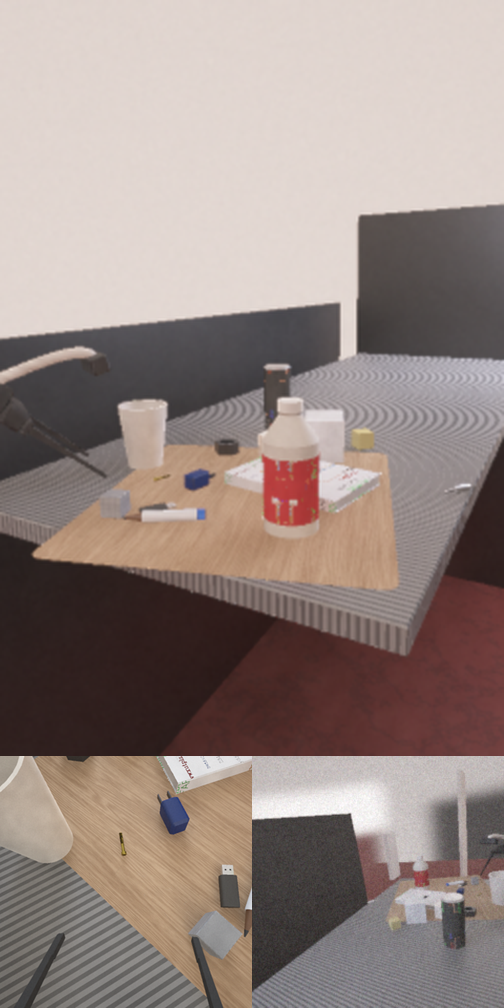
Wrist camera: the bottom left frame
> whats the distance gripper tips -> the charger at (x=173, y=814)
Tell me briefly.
Roughly 0.135 metres.
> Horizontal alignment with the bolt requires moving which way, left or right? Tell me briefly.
Hmm, left.
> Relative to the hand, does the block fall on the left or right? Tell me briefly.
Hmm, right.
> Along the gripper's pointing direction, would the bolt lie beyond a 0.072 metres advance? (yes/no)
Yes
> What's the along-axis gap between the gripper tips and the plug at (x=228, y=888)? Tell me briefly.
About 0.059 metres.
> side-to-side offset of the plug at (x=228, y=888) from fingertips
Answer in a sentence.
I'd say 0.099 metres right.
